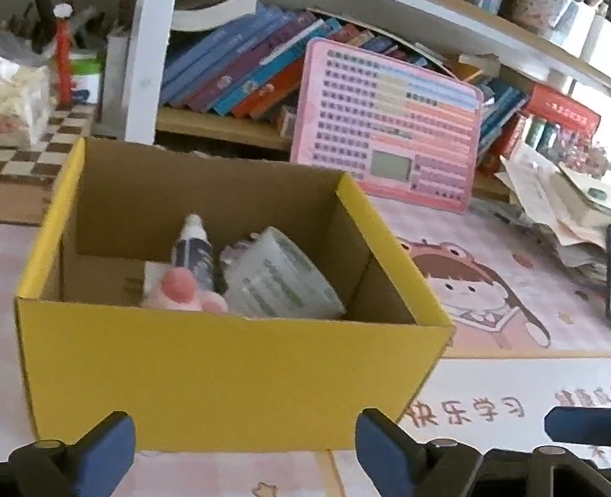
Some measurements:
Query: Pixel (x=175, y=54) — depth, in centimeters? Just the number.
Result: 68.7
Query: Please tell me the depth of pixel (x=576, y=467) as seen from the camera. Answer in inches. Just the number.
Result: 3.2
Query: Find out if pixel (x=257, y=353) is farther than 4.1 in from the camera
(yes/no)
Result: Yes.
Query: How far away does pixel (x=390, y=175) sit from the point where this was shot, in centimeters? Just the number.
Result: 74.3
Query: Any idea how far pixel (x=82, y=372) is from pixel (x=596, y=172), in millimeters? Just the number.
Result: 1002
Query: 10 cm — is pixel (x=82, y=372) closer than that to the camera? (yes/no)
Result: No.
